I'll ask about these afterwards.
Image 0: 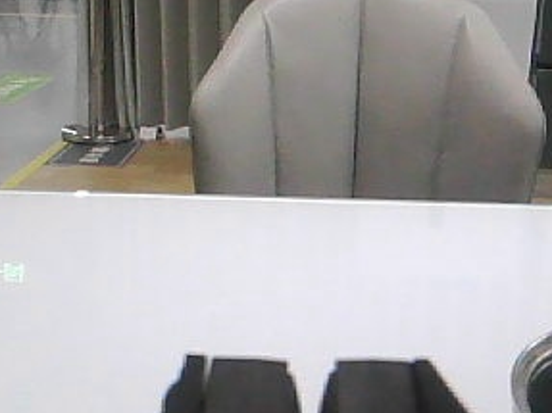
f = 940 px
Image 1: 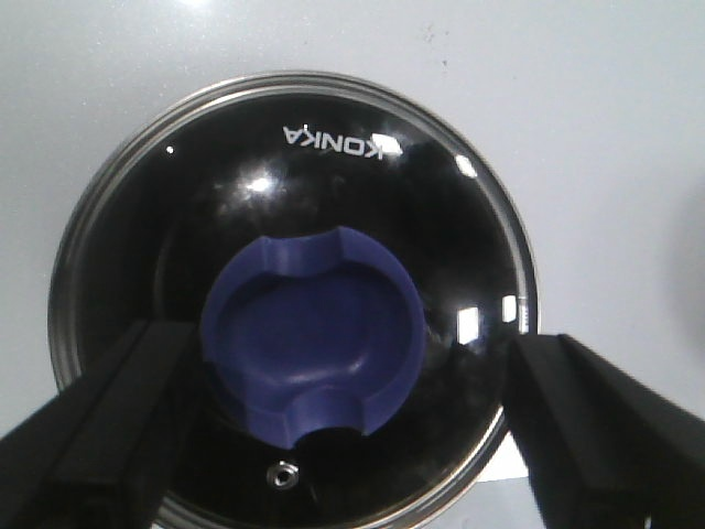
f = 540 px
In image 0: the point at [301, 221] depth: 0.84 meters
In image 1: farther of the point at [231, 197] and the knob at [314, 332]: the point at [231, 197]
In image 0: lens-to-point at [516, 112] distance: 1.27 meters
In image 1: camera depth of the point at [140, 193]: 0.19 meters
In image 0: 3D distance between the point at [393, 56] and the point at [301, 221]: 0.61 meters
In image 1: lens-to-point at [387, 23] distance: 0.29 meters
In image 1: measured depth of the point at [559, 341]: 0.11 meters
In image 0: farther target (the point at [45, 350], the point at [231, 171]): the point at [231, 171]
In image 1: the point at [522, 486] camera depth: 0.29 meters
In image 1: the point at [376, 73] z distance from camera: 0.29 meters
